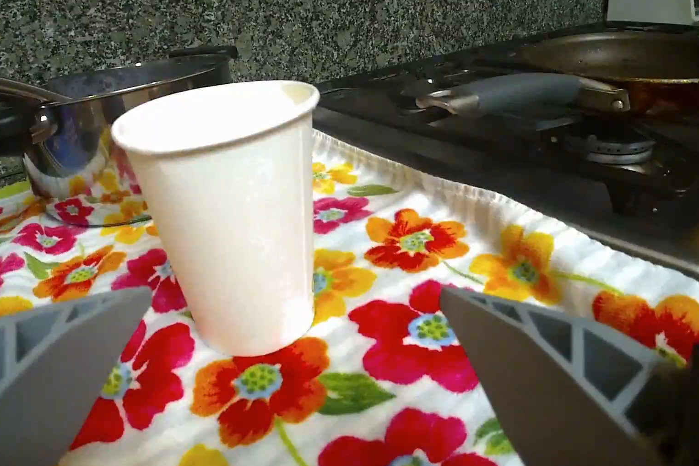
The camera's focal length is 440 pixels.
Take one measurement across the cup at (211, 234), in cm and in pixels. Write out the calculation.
Physical size ≈ 12.3 cm
Edge pixels: (209, 345), (216, 86)
Size in the image = sqrt((216 - 209)^2 + (345 - 86)^2) = 259 px
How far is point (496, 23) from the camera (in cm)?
85.7
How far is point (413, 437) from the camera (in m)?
0.14
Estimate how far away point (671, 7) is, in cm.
89.1
